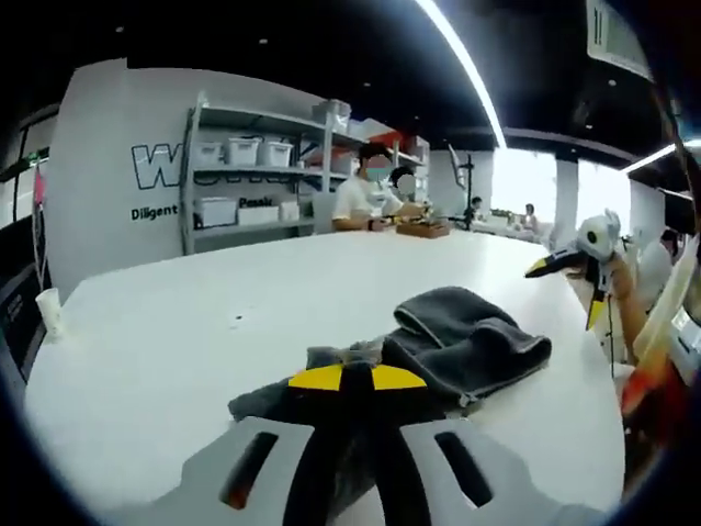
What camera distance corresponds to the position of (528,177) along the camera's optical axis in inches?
152.52

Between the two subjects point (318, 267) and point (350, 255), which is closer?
point (318, 267)

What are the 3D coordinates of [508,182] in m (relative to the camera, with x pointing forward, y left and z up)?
(4.283, -3.671, 1.870)

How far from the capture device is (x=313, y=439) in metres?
0.056

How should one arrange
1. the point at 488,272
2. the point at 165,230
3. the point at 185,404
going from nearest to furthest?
the point at 185,404, the point at 488,272, the point at 165,230

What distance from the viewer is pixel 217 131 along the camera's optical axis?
1599mm

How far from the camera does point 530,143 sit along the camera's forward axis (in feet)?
11.628

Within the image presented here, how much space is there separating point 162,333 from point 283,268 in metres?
0.359

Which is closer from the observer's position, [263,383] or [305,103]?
[263,383]

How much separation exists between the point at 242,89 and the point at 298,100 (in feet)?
2.278

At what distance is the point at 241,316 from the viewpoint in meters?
0.348

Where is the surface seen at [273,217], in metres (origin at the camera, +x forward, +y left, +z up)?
(1.794, 0.623, 0.364)

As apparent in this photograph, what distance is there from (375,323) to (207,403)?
0.840ft

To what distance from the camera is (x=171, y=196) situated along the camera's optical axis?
1686mm

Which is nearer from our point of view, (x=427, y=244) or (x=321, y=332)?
(x=321, y=332)

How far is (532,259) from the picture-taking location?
26.96 inches

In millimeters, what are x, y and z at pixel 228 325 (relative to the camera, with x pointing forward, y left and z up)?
(319, 190, -97)

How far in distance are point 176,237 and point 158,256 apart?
265 millimetres

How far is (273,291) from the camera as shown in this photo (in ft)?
1.470

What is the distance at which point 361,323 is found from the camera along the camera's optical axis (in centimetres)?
34.3

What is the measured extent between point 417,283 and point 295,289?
0.851 feet

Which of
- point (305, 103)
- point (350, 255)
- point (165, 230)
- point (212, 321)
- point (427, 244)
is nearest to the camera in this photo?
point (212, 321)

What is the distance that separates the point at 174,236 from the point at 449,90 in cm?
426.1
